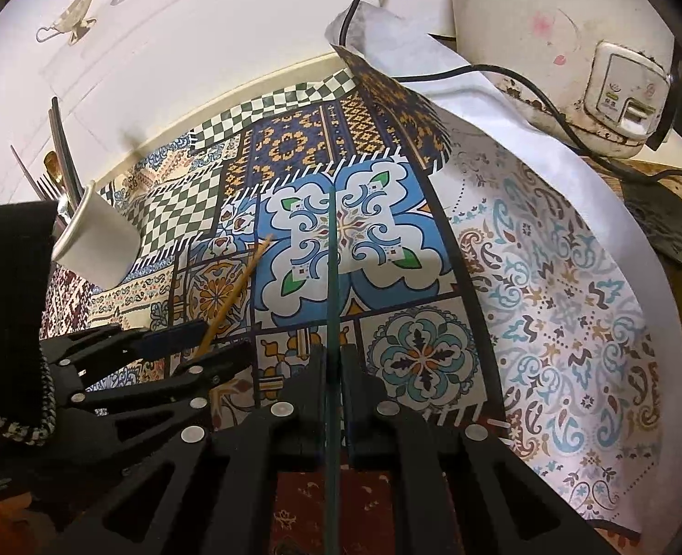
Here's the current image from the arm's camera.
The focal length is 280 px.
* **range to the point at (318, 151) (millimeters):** 244
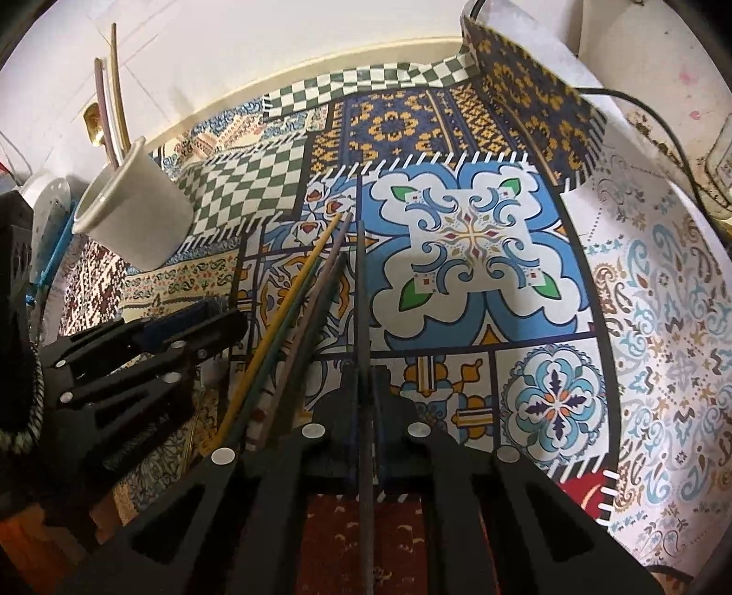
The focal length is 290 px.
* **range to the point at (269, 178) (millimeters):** 215
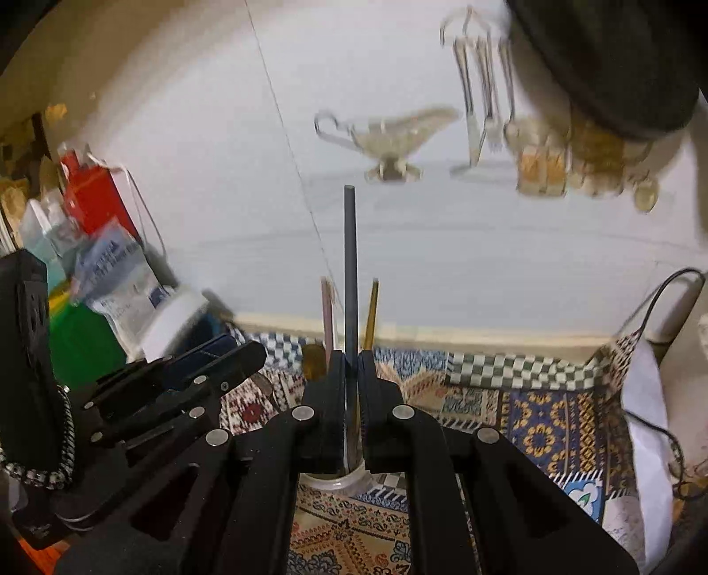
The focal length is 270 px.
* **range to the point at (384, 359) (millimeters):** 375
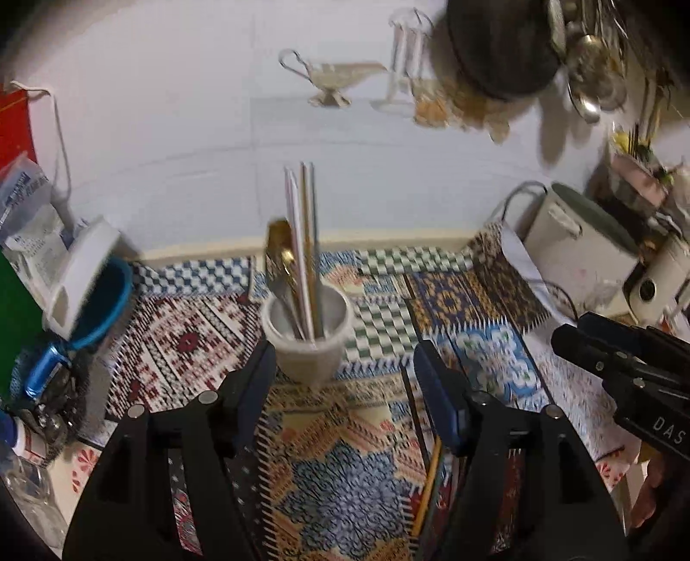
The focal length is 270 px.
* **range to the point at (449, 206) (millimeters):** 435
